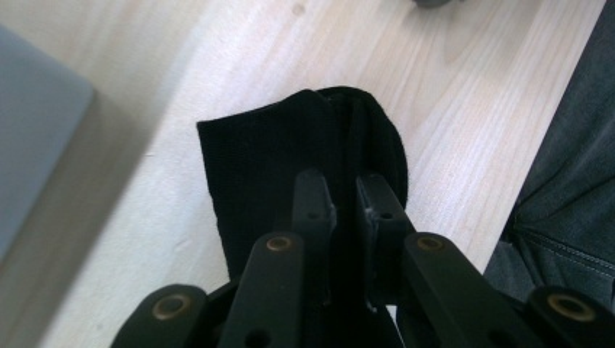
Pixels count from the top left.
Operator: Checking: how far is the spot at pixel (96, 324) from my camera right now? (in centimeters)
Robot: ~13.6 cm
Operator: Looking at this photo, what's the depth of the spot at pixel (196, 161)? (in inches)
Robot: ~5.6 in
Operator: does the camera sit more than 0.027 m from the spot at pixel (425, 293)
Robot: Yes
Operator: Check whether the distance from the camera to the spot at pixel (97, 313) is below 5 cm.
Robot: No
